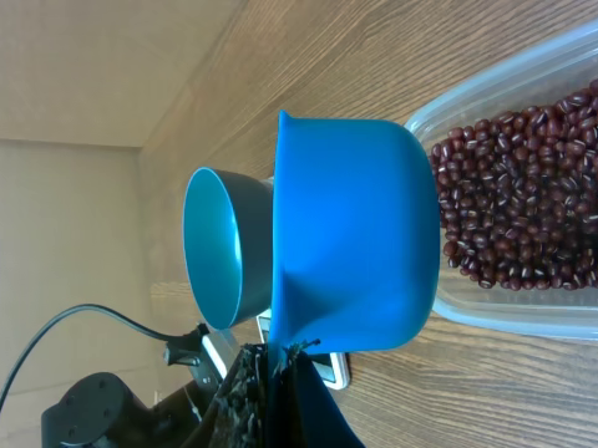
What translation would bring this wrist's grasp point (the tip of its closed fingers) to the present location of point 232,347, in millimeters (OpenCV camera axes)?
(-53, 70, 243)

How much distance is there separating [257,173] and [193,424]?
30.3 cm

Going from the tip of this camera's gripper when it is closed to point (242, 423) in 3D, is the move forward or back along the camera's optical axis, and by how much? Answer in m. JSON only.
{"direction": "back", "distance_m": 0.036}

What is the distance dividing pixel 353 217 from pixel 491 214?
158 millimetres

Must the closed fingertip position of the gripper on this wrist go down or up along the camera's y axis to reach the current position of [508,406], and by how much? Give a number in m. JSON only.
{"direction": "down", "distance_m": 0.082}

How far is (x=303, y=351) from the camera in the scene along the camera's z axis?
0.086m

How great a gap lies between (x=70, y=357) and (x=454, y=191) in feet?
3.639

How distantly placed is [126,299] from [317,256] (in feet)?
3.809

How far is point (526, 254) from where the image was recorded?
0.692ft

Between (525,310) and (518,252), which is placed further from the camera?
(518,252)

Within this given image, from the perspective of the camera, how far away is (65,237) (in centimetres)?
105.0

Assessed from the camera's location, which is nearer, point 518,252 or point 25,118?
point 518,252

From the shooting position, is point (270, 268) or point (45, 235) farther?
point (45, 235)

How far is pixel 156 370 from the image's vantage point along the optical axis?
44.32 inches

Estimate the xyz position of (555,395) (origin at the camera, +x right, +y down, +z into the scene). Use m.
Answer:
(0.148, 0.099, 0.237)

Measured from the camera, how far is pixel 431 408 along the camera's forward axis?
31.3 cm

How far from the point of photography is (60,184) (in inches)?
41.60

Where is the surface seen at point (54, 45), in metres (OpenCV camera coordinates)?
(-0.333, -0.243, 0.531)

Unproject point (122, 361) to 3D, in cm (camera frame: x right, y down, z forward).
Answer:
(-48.5, 37.9, 109.1)

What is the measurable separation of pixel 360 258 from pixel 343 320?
0.049ft

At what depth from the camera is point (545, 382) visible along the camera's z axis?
241mm

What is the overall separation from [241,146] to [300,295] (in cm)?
50.0

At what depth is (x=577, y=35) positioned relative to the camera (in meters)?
0.160

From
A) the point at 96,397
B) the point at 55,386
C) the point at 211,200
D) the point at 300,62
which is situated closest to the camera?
the point at 96,397

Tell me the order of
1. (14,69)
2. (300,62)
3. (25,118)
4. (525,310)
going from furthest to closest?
(25,118) > (14,69) > (300,62) > (525,310)

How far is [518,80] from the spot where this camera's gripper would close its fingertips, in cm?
16.8

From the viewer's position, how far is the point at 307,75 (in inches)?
16.68
